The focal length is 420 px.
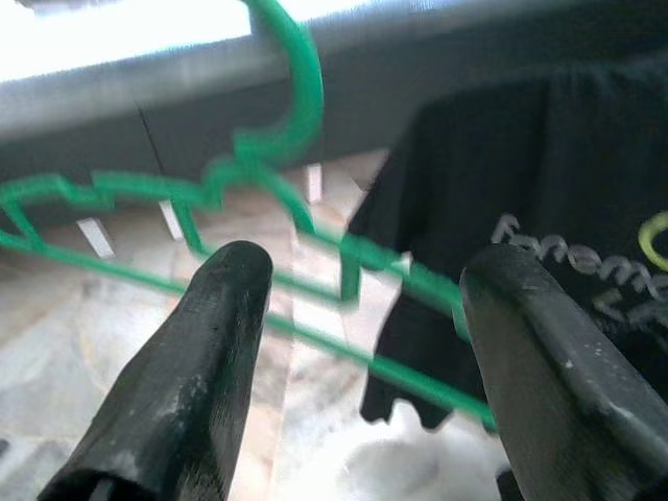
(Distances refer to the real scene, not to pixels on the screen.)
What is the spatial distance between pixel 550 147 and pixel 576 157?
21 mm

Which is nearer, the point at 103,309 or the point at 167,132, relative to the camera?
the point at 167,132

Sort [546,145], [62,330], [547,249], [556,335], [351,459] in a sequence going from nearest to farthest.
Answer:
[556,335]
[546,145]
[547,249]
[351,459]
[62,330]

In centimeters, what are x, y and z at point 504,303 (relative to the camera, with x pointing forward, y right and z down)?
(7.9, 3.2, 0.9)

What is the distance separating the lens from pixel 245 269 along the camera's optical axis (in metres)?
0.086

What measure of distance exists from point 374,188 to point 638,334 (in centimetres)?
31.3

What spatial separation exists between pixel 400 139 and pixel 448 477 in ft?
2.279

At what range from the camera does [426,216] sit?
1.368 ft

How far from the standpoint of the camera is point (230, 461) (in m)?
0.070

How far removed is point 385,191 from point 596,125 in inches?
6.93

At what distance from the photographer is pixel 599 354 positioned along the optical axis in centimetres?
6.2

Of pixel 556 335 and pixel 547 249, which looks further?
pixel 547 249

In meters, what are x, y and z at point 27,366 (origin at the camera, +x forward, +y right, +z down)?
(0.939, -0.688, 0.256)

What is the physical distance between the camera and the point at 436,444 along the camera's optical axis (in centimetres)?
83.5

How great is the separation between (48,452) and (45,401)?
0.368 feet

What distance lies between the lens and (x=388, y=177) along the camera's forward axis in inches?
15.58

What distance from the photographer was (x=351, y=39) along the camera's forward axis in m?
0.835

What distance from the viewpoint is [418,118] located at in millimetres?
359

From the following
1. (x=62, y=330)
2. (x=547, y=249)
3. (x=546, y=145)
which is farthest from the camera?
(x=62, y=330)

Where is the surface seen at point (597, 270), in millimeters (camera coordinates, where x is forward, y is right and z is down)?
(389, 245, 17)

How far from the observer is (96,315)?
1.018 meters

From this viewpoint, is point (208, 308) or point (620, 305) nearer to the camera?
point (208, 308)
